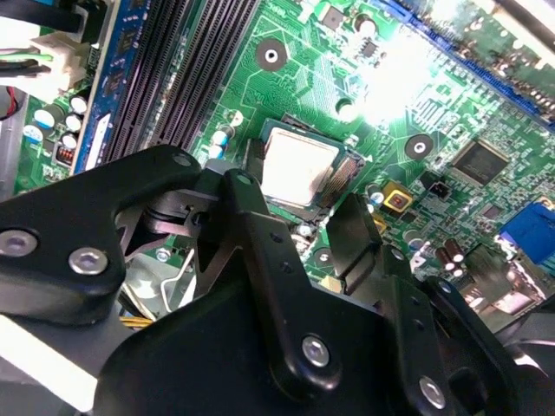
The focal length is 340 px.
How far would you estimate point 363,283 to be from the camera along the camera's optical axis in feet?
0.377

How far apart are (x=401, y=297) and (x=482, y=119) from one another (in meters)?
0.096

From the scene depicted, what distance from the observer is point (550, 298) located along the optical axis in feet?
0.419

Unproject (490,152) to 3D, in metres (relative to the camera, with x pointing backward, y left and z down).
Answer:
(-0.150, -0.095, -0.024)

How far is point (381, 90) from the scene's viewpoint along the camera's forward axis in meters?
0.137

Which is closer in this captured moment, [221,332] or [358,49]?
[221,332]

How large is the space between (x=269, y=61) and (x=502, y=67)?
0.078 m

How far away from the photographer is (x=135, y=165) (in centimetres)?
9.3

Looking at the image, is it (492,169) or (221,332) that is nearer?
(221,332)

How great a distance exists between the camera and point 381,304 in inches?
3.72

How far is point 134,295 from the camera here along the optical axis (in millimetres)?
196

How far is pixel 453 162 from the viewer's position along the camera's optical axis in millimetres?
154

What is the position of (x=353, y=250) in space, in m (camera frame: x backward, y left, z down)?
(-0.131, -0.029, 0.017)

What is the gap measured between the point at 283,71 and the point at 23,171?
0.131 m

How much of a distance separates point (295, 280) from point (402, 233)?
0.384 ft

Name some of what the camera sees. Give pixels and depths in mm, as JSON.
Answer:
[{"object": "cpu", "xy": [299, 169], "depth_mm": 151}, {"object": "green motherboard", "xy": [451, 104], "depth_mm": 140}]

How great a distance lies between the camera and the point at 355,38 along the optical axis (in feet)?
0.416

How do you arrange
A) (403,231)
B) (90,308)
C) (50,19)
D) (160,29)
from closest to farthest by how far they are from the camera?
(90,308), (50,19), (160,29), (403,231)
